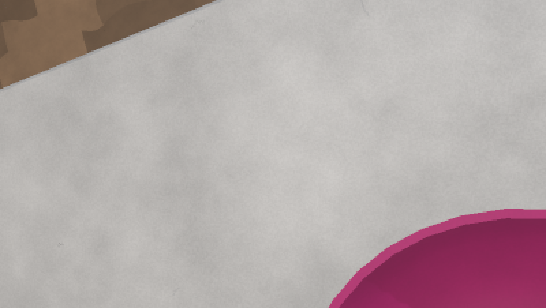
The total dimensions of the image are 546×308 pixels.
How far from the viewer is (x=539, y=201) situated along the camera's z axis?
222mm

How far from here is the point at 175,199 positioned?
253 mm

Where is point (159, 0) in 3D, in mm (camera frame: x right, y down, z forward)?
(-181, -244, 946)

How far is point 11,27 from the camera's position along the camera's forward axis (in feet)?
3.31

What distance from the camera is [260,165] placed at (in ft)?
0.80

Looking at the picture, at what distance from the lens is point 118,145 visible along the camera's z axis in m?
0.26

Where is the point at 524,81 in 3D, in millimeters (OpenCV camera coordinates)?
(89, -26, 223)

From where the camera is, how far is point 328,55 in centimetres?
23.9

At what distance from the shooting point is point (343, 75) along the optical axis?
23.7 centimetres

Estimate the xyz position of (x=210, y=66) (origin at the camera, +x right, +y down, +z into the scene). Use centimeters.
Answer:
(-2.6, -3.7, 24.9)

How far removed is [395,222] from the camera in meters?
0.23

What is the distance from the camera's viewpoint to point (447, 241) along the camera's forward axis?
0.21 metres
